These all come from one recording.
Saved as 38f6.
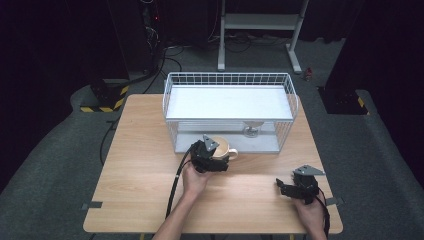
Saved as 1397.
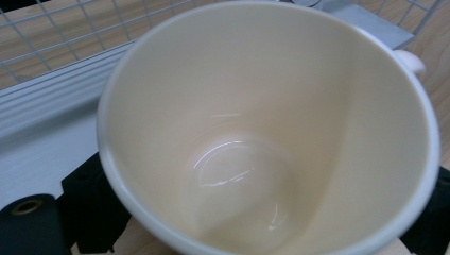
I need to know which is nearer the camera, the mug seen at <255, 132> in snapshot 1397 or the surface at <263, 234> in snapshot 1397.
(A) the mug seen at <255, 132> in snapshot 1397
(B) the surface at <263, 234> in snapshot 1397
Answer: (B)
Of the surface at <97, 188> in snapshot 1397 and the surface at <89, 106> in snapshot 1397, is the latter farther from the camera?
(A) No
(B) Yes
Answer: (B)
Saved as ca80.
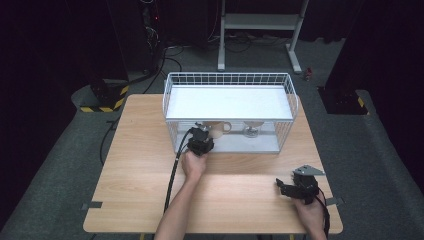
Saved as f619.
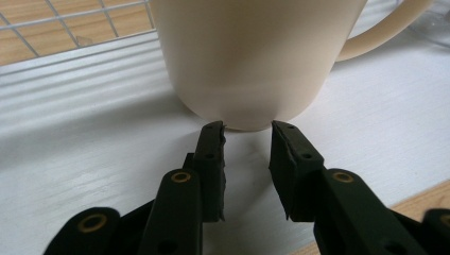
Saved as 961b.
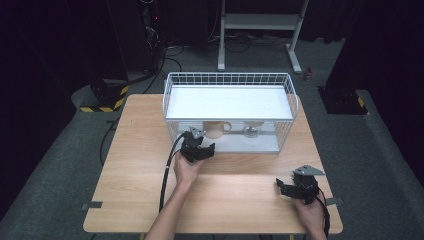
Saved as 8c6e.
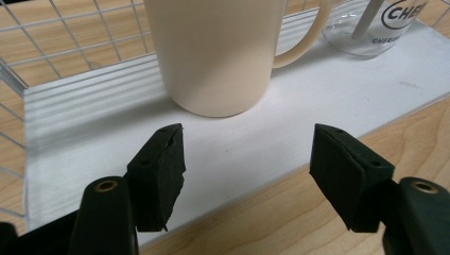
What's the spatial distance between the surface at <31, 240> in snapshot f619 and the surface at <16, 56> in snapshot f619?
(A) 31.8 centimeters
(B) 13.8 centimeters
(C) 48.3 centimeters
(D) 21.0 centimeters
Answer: (B)
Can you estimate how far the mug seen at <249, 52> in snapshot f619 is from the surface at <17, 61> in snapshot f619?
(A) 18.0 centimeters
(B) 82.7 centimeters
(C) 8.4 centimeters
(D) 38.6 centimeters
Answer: (A)
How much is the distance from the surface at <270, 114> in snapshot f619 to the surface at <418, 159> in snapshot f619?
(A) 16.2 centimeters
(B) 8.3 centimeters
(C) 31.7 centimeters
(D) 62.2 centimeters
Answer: (B)
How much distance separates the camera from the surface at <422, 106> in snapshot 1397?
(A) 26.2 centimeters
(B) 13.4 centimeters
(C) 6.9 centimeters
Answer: (C)
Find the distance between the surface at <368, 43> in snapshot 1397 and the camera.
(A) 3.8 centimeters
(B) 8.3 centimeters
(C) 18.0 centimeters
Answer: (B)
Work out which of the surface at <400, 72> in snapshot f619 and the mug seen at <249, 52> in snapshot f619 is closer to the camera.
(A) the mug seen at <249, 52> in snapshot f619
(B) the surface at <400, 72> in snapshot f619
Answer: (A)
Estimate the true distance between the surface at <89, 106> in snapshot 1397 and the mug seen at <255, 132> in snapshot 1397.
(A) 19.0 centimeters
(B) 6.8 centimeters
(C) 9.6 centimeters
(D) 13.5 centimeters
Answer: (D)
